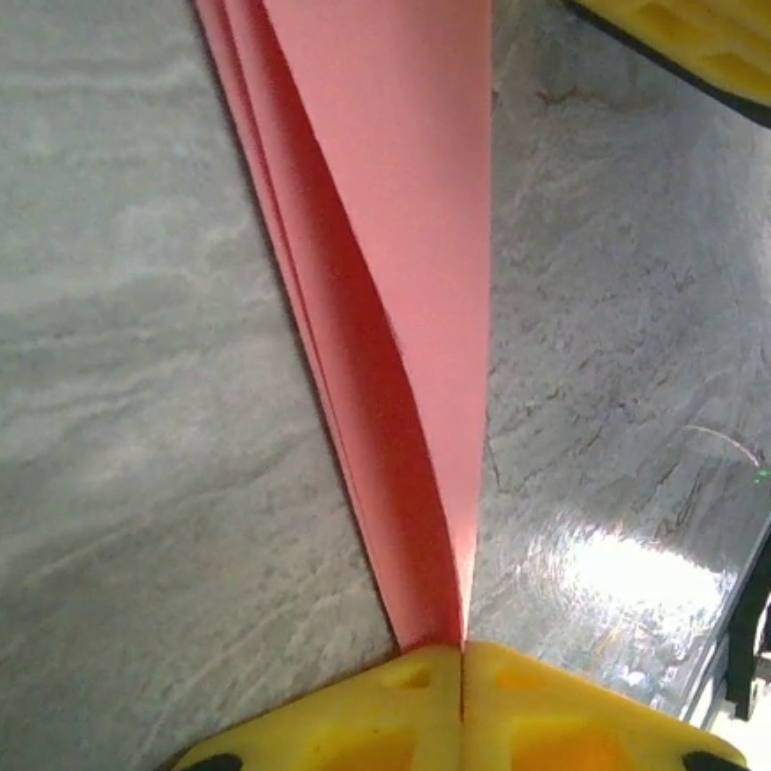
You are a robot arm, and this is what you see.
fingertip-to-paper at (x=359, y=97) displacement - left by 10mm, up by 71mm and forward by 4mm
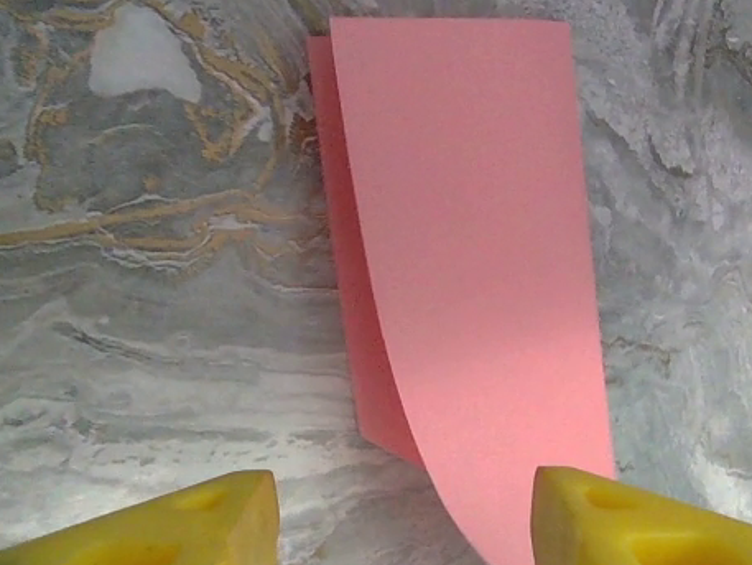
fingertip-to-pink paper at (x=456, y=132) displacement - right by 14mm, up by 28mm and forward by 101mm
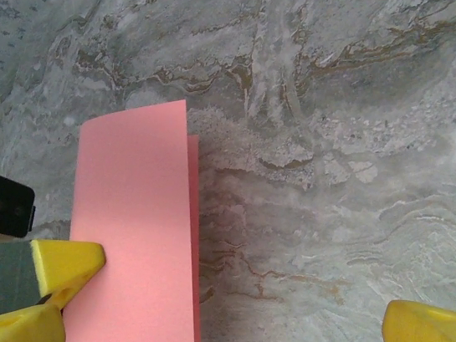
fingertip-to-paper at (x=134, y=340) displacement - left by 50mm, down by 84mm and forward by 64mm
